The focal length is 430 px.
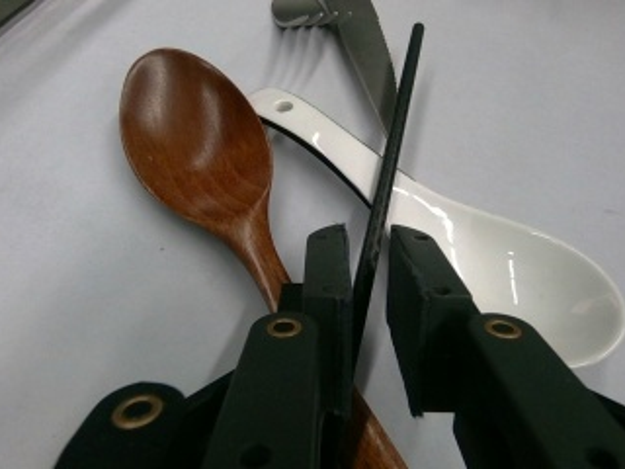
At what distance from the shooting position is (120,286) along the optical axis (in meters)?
0.122

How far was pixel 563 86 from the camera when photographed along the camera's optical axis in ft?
0.585

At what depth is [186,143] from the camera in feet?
0.437

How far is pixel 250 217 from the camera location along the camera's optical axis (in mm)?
122

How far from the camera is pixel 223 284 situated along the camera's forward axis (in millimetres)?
125

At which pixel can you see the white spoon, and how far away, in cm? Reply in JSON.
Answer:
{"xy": [502, 264], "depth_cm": 12.0}

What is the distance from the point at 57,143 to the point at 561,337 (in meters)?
0.164

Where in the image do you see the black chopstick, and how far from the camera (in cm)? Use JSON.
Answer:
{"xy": [389, 167], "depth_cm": 13.2}

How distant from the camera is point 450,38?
0.620ft

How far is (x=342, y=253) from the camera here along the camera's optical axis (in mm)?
89

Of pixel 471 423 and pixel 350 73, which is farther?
pixel 350 73

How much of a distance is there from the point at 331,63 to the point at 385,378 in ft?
0.409

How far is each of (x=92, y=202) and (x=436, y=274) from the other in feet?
0.357

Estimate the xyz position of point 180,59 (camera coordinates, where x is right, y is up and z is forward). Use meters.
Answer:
(-0.044, 0.058, 0.142)

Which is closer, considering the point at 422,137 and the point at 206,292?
the point at 206,292

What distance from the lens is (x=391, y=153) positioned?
0.135 meters

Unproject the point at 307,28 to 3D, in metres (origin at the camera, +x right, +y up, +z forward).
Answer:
(-0.002, 0.088, 0.181)

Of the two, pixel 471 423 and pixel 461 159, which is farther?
pixel 461 159

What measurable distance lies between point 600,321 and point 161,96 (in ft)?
0.462
